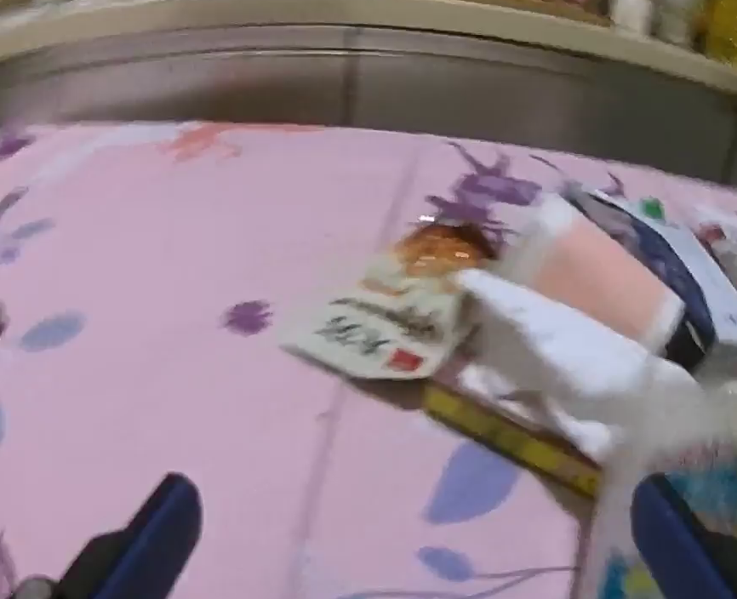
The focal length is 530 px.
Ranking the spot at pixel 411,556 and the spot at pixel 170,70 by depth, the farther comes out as the spot at pixel 170,70.
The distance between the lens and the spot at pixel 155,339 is 28cm.
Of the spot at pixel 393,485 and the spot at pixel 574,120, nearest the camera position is the spot at pixel 393,485.
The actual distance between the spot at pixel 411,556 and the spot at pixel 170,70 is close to 61cm.
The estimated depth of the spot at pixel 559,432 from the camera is 20cm.
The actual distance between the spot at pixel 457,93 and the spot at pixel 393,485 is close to 59cm.
